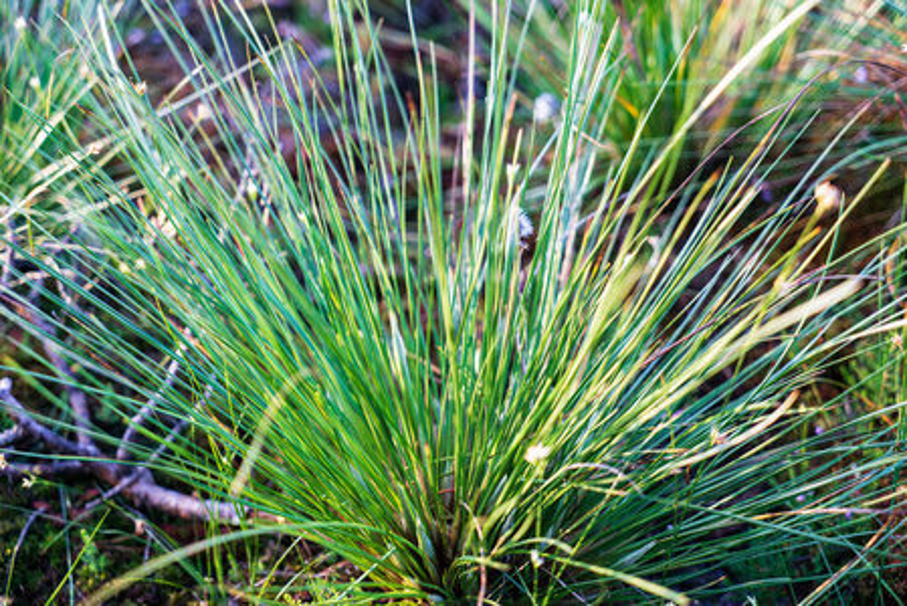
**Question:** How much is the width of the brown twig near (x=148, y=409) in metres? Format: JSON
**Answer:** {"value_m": 0.006}

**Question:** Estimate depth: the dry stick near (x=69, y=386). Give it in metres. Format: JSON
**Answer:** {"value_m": 0.538}

